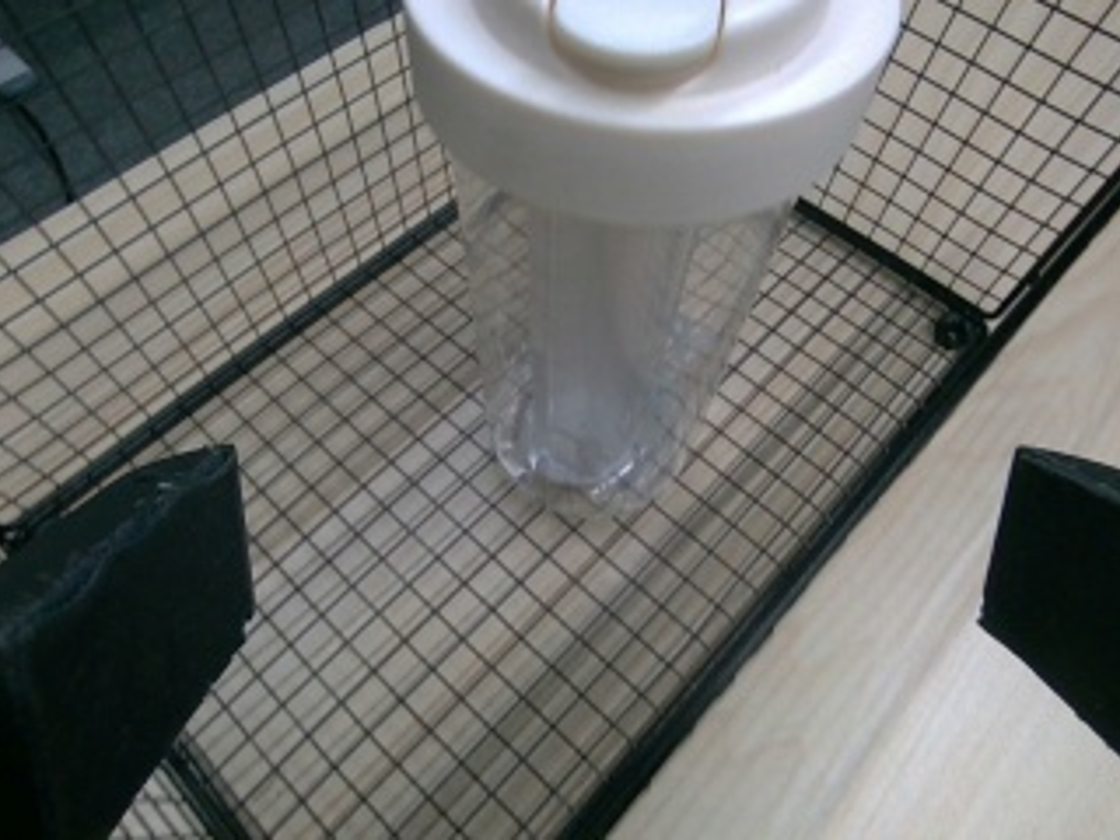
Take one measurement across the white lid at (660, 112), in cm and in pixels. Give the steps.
True size ≈ 7.1 cm
Opposite edges: (425, 112), (862, 112)
Apparent size = 862 − 425 = 437 px
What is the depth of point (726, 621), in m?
0.253
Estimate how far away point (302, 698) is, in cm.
24.4
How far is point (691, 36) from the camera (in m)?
0.109
